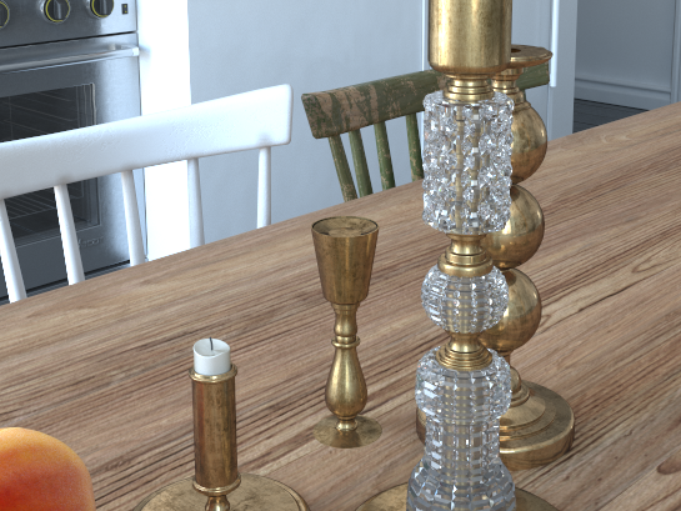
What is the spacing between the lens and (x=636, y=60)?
4976 mm

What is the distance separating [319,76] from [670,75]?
107 inches

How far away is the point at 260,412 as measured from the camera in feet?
2.45

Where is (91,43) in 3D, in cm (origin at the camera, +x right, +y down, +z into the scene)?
(-55, -47, 241)

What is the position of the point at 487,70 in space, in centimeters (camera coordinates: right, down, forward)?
(7, -8, 48)

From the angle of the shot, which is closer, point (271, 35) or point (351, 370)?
point (351, 370)

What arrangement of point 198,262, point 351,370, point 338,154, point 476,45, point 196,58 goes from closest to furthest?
1. point 476,45
2. point 351,370
3. point 198,262
4. point 338,154
5. point 196,58

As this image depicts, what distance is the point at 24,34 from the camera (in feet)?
7.52

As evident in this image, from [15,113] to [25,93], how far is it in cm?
5

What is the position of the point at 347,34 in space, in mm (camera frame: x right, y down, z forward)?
(18, -552, 2712)

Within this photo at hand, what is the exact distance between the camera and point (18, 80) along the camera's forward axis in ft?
7.58

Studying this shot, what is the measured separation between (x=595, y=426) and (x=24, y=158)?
0.59 m

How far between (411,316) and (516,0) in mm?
2416

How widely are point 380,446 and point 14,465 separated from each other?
9.4 inches

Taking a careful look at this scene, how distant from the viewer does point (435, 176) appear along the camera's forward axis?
0.50 m

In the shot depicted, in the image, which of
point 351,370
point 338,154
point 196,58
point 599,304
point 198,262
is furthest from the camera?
point 196,58

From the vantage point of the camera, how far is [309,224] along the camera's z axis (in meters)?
1.11

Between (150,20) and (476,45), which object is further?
(150,20)

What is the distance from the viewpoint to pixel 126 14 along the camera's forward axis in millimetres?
2456

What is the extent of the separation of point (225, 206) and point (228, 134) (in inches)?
56.3

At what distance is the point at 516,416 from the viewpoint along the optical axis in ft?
2.27

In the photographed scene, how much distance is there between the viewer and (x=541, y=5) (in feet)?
10.7

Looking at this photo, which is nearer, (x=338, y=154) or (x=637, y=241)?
(x=637, y=241)
